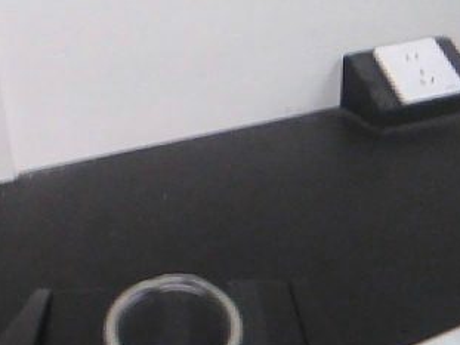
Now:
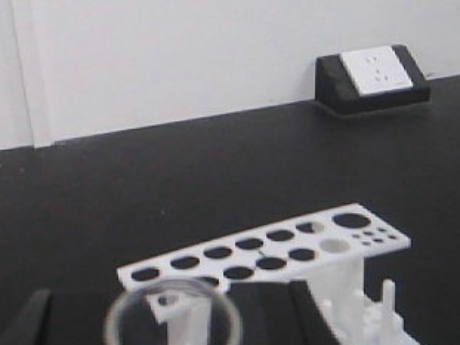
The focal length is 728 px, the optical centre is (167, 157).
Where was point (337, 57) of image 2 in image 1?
[371, 54]
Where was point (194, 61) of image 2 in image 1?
[194, 65]
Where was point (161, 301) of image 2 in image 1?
moved
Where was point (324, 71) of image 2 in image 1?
[355, 73]
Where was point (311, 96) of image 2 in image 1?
[336, 103]
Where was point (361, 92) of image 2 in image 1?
[403, 99]
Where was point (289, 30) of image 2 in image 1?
[311, 22]
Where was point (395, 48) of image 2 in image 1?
[440, 41]
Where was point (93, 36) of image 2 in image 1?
[66, 37]
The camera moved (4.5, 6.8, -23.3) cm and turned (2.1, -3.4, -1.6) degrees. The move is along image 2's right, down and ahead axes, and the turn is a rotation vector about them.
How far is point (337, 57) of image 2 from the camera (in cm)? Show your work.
Match in image 1: (371, 54)
Lens distortion: small
Without the rotation = (371, 54) rotated by (-2.1, 3.4, 1.6) degrees = (420, 86)
Disparity in x = 420 - 337 = 83 px
Pixels from centre = 420 - 167 = 253 px
Depth = (focal length * move right - pixels from centre * move ahead) / disparity = (728 * 4.5 - 253 * (-23.3)) / 83 = (3276 - (-5894.9)) / 83 = 9170.9 / 83 = 110.5 cm
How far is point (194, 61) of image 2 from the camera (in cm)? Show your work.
Match in image 1: (194, 65)
Lens distortion: small
Without the rotation = (194, 65) rotated by (-2.1, 3.4, 1.6) degrees = (239, 93)
Disparity in x = 239 - 194 = 45 px
Pixels from centre = 239 - 167 = 72 px
Depth = (focal length * move right - pixels from centre * move ahead) / disparity = (728 * 4.5 - 72 * (-23.3)) / 45 = (3276 - (-1677.6)) / 45 = 4953.6 / 45 = 110.1 cm
